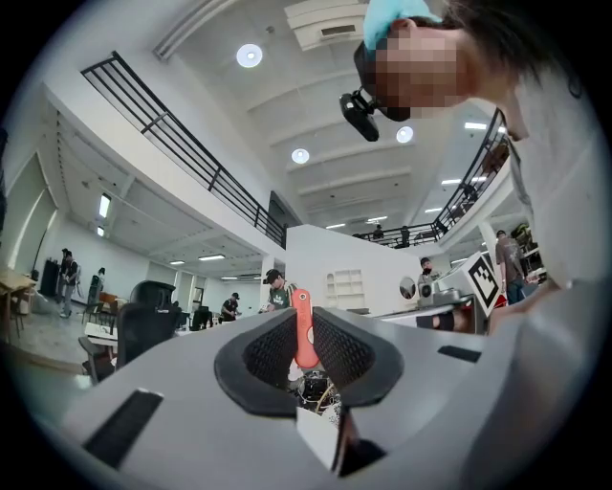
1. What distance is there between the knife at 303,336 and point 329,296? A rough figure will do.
3.5 metres
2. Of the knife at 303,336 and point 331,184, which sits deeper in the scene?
point 331,184
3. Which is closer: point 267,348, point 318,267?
point 267,348
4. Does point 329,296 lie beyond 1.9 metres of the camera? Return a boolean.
true
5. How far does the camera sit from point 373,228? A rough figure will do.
6.0 metres
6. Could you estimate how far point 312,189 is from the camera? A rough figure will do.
5.3 metres
